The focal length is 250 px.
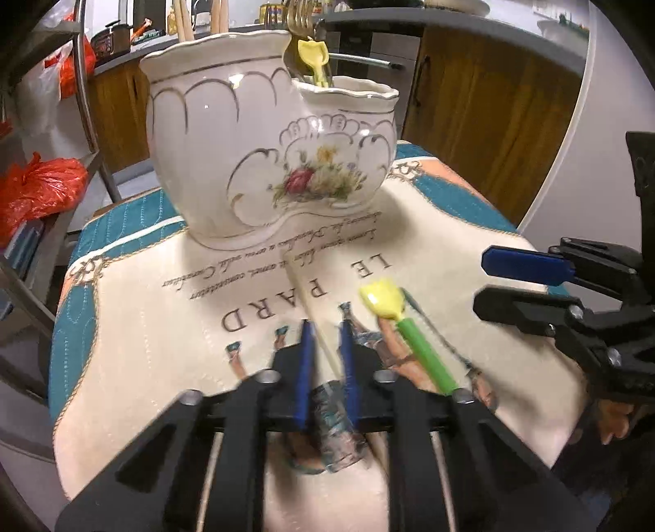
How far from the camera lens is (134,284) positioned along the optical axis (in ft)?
0.44

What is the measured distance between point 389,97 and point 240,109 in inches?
3.70

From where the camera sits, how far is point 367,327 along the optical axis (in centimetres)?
13.3

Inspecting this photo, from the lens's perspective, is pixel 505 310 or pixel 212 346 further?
pixel 212 346

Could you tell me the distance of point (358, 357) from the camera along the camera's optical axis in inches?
3.69

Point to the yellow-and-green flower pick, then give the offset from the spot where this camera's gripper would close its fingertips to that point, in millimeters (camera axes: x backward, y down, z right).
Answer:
[403, 327], offset (-2, -2, 44)

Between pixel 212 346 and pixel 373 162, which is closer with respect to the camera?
pixel 212 346

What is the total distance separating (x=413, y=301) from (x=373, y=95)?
0.13m

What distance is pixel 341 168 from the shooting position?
149 millimetres

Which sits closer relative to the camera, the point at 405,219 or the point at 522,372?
the point at 522,372

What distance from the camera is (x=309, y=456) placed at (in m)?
0.09

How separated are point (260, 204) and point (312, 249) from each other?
0.05 m

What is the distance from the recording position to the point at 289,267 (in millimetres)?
157

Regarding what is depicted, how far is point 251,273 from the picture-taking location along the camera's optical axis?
0.495 ft

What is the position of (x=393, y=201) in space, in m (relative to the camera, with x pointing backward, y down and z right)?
(-0.214, -0.060, 0.062)

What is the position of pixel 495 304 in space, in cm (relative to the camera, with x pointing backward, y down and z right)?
(-9.4, 1.6, 7.7)

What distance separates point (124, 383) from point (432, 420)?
0.15m

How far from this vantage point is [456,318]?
13.9 centimetres
